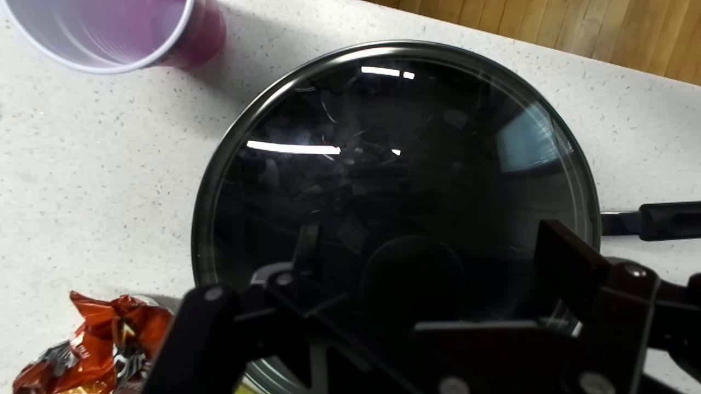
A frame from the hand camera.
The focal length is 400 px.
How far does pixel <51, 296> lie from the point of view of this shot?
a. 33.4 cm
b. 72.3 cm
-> a. 33.4 cm
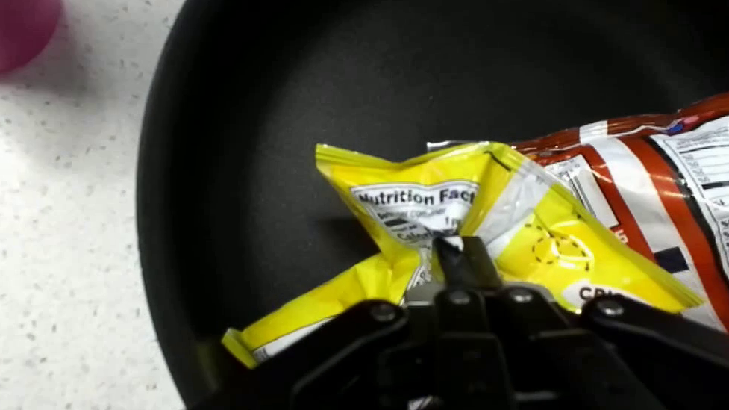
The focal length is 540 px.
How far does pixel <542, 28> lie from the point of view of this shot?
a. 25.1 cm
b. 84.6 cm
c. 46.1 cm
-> a. 25.1 cm
